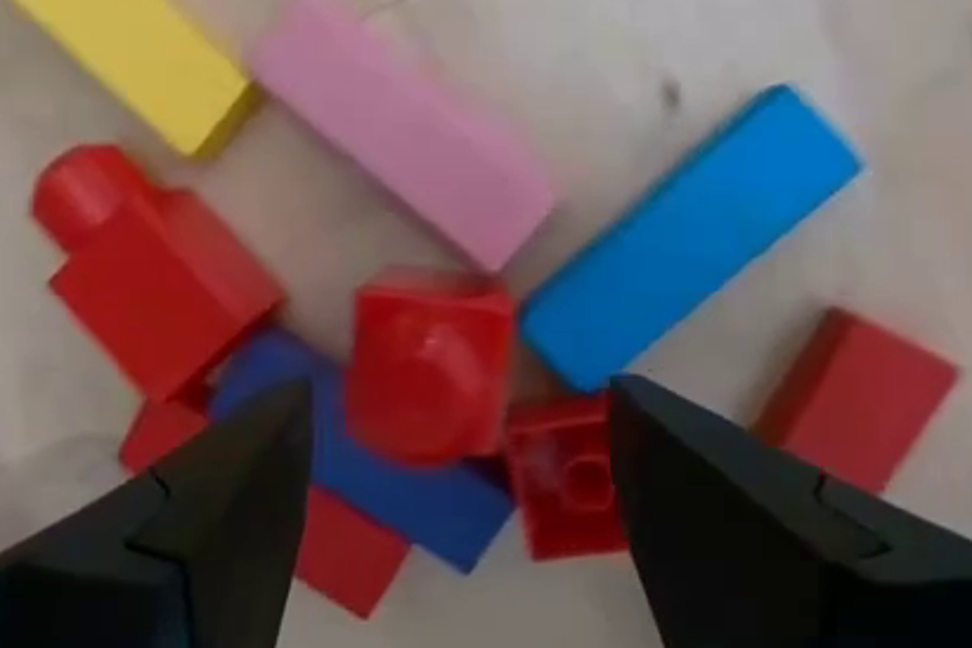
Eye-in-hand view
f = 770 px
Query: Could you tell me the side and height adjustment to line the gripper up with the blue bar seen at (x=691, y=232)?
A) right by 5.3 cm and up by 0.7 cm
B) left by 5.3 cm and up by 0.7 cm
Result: A
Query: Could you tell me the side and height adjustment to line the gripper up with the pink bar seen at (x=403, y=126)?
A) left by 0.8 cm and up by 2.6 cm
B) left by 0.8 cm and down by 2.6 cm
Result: A
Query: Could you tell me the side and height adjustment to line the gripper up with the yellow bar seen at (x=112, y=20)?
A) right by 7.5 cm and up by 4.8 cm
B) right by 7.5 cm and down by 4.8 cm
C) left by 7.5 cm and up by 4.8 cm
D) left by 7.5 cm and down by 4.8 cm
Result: C
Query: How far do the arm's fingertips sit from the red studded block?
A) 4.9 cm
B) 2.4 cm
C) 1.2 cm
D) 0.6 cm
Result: B
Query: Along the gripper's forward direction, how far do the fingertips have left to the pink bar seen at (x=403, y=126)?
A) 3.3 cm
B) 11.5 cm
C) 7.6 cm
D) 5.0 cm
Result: C
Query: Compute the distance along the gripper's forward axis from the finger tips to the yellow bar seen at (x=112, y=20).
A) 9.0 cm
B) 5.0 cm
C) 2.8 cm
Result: A
